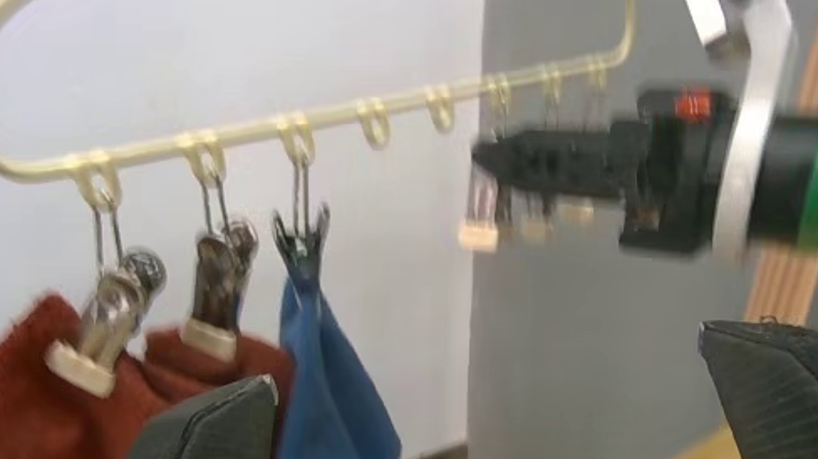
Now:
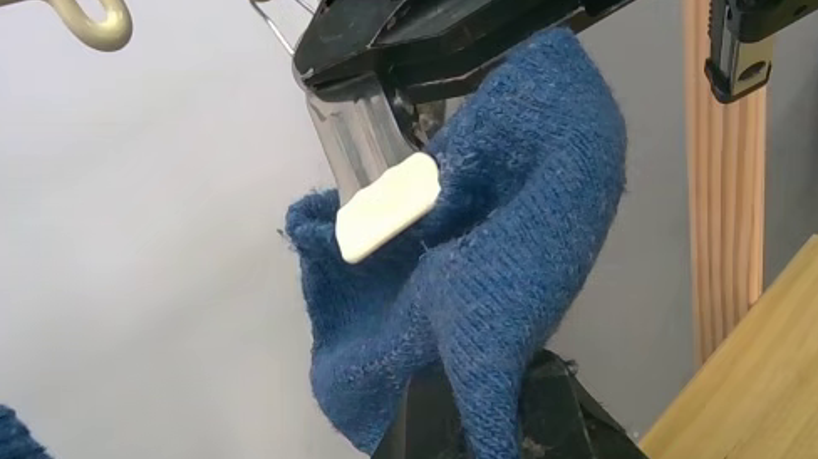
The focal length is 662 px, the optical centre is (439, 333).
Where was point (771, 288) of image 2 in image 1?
hidden
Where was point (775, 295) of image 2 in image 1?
hidden
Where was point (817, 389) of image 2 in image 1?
out of view
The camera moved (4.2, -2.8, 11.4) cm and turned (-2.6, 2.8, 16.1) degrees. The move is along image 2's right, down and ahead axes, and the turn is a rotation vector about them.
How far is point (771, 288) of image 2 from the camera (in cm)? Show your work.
Same point in image 1: hidden, so can't triangulate
Estimated depth: about 42.9 cm
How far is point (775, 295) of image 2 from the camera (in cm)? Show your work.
Same point in image 1: hidden, so can't triangulate
Estimated depth: about 42.2 cm
